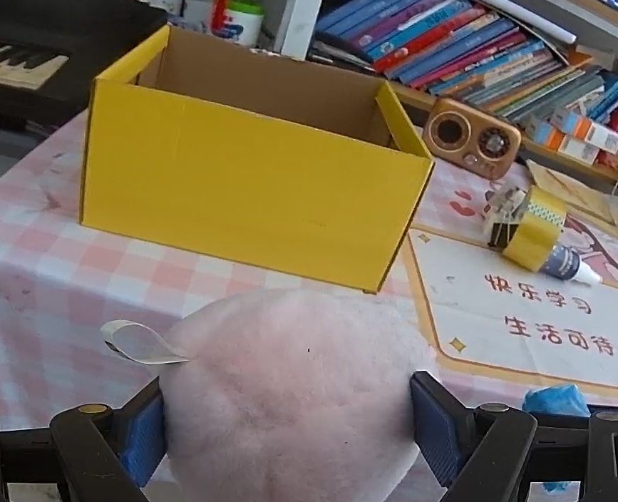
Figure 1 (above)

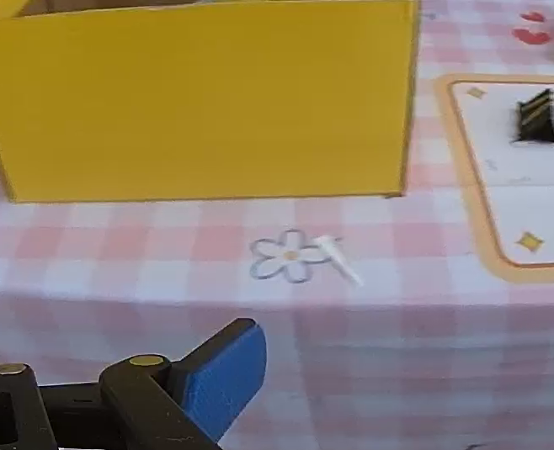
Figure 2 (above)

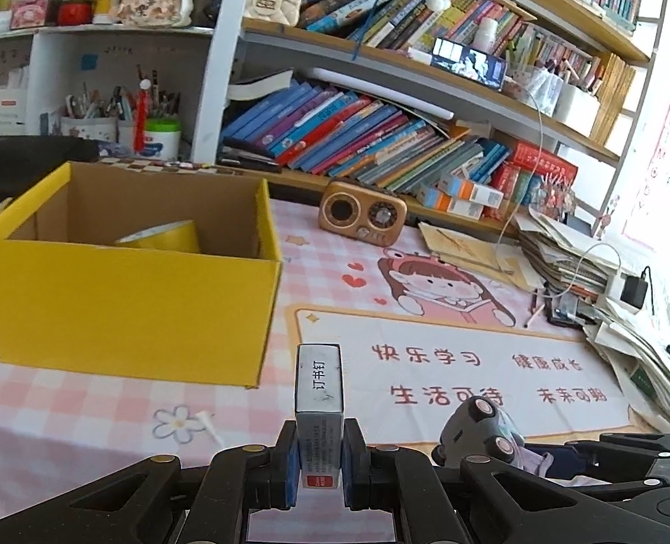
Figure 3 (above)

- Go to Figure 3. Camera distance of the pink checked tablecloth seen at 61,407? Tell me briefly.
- Somewhere near 25.4cm.
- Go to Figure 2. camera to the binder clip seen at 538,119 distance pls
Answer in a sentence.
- I'd say 38.2cm.
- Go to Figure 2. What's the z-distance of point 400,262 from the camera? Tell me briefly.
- Estimated at 31.3cm.
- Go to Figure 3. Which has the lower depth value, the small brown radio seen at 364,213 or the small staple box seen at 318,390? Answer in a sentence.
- The closer one is the small staple box.
